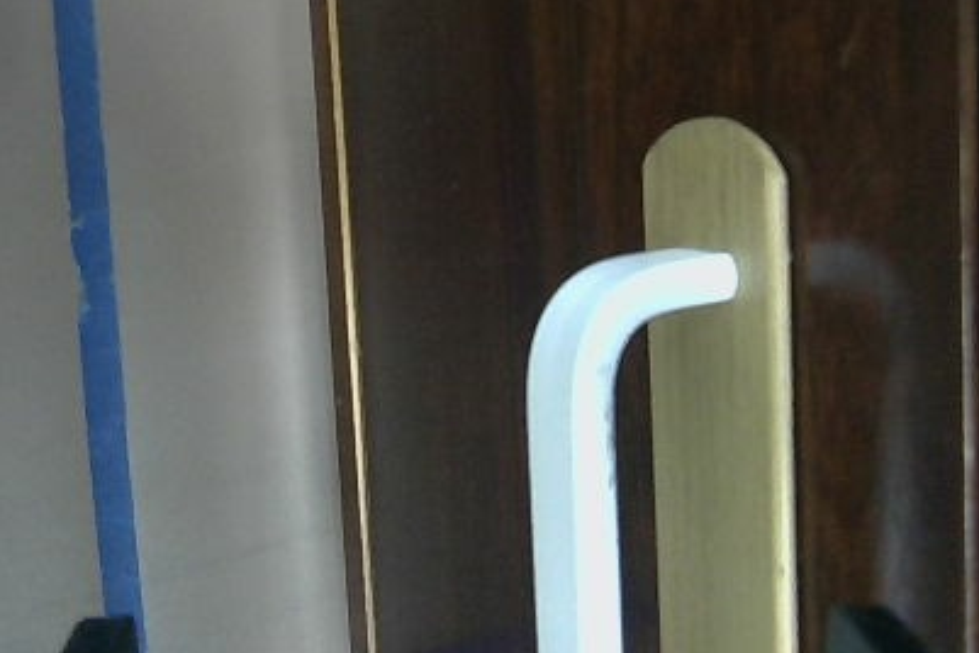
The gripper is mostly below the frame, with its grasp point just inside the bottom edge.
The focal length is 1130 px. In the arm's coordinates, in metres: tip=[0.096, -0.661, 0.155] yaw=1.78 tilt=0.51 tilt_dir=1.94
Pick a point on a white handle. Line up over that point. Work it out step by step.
White handle: at (612, 298)
Going straight down, the gripper lands at: (158, 436)
Gap right in the image ≈ 0.020 m
Gap up in the image ≈ 0.047 m
Image right, in the arm's axes = (cos(yaw), sin(yaw)) = (cos(1.78), sin(1.78)) = (-0.208, 0.978)
Image up, in the arm's axes = (-sin(yaw), cos(yaw)) = (-0.978, -0.208)
Move = gap right * image right + gap up * image up = 0.020 * (-0.208, 0.978) + 0.047 * (-0.978, -0.208) = (-0.050, 0.010) m
Goal = tip + move = (0.096, -0.661) + (-0.050, 0.010) = (0.046, -0.651) m
Length of the move = sqrt((-0.050)^2 + 0.010^2) = 0.051 m
Lined up before the move (within 0.02 m)? 0.051 >= 0.02, so no
